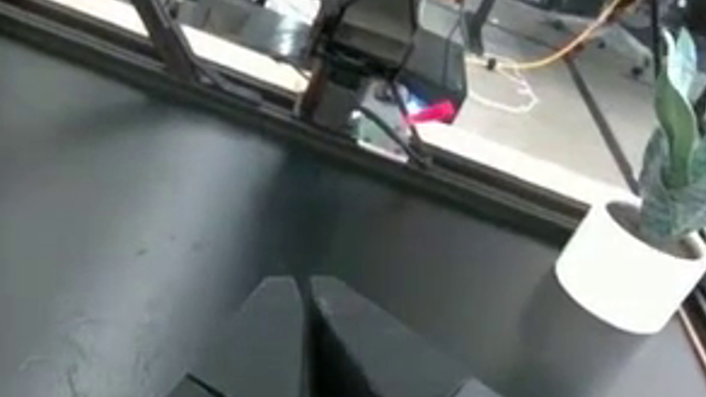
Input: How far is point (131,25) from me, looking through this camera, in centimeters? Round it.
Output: Estimated at 77 centimeters.
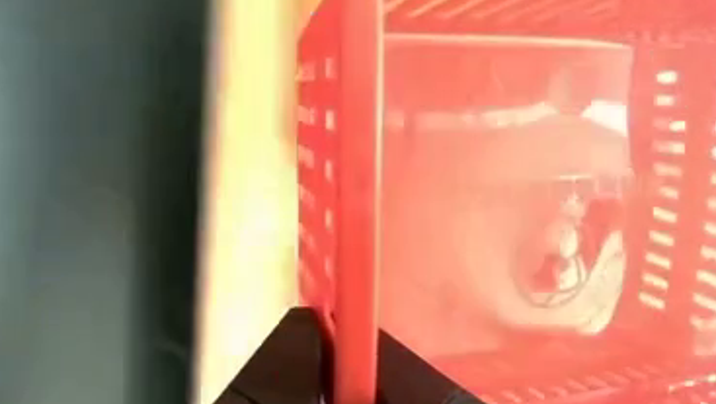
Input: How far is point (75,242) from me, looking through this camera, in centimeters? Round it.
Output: Estimated at 36 centimeters.
